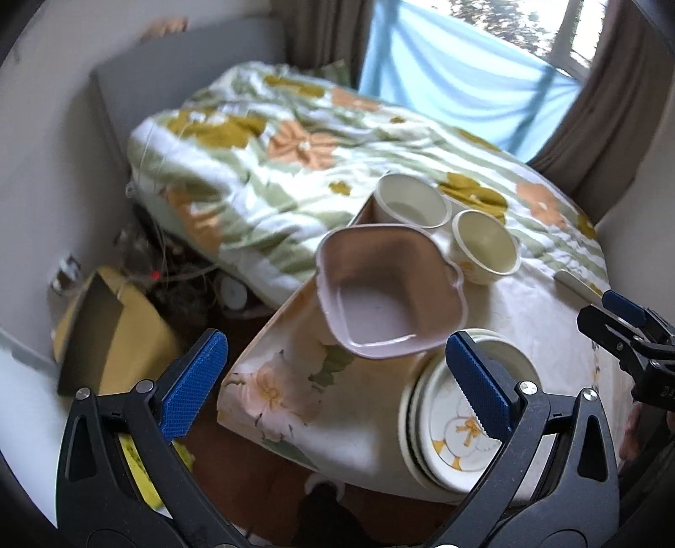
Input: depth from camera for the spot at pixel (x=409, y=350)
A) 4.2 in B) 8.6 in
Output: B)
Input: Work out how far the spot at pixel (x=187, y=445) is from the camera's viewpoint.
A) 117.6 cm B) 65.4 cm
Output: B)
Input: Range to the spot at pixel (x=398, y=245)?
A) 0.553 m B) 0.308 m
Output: B)
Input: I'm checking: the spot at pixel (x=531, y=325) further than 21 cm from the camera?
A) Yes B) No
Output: A)
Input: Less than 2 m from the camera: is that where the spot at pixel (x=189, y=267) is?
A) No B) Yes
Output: B)
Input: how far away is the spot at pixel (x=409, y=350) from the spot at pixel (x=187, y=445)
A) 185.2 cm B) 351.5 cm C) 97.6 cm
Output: C)
